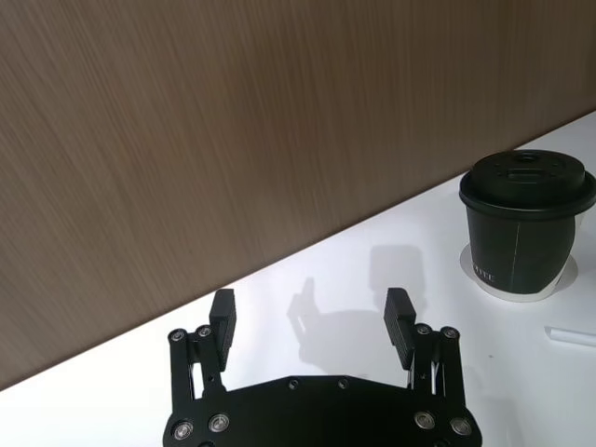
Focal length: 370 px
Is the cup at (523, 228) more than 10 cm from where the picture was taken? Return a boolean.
True
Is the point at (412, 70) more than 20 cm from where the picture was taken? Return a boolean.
True
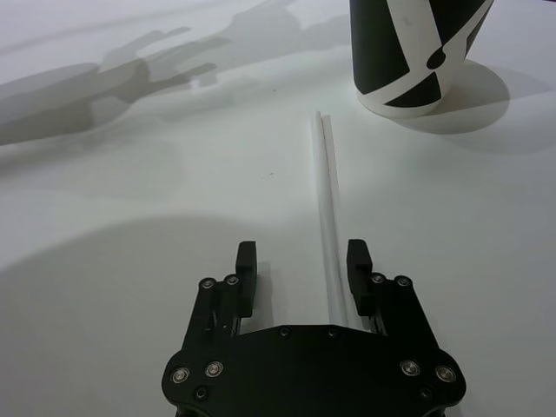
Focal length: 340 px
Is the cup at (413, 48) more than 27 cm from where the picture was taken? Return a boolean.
False
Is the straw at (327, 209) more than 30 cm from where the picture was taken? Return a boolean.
False
